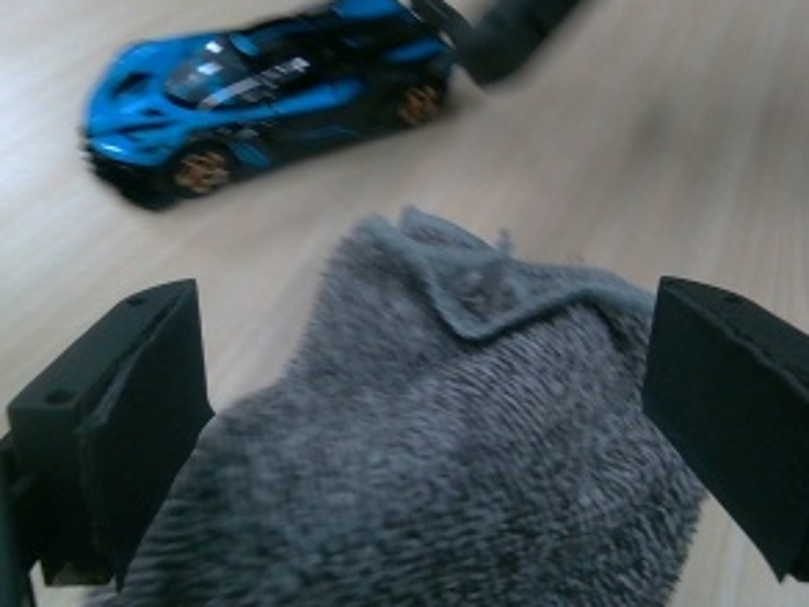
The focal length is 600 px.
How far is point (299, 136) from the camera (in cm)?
21.8
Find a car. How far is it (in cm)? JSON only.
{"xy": [227, 103], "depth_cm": 21.0}
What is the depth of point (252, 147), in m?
0.21
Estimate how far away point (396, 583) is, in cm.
9.6
